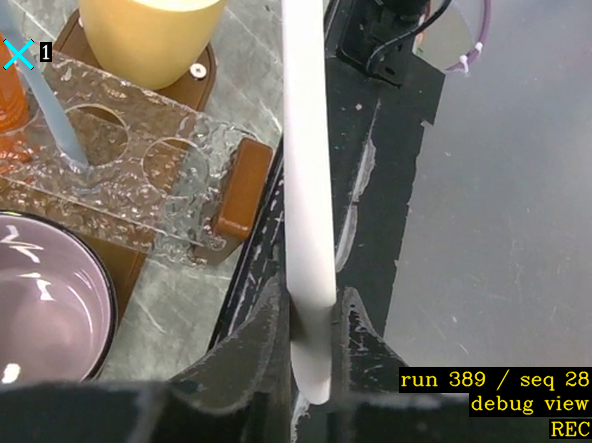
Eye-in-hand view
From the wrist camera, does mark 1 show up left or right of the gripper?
left
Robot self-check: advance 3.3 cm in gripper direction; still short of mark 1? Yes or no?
yes
